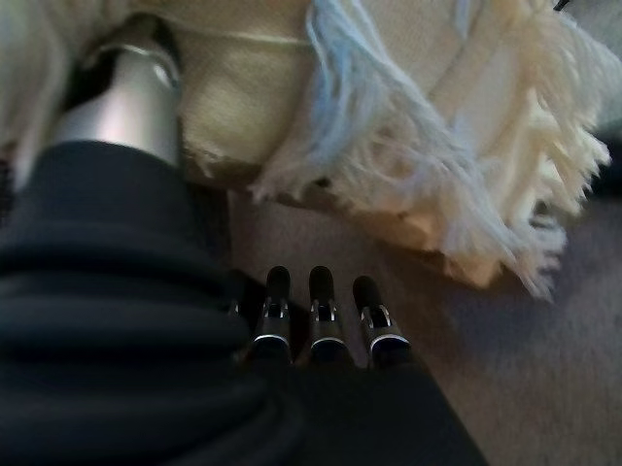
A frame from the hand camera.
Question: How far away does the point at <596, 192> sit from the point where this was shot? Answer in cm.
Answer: That's 29.8 centimetres.

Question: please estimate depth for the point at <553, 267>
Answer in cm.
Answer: 30.3 centimetres, roughly.

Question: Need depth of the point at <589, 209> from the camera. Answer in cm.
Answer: Its depth is about 29.8 centimetres.

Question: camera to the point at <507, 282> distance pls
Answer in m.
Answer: About 0.317 metres.

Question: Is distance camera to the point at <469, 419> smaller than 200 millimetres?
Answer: No

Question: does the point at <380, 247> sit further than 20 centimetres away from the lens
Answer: Yes

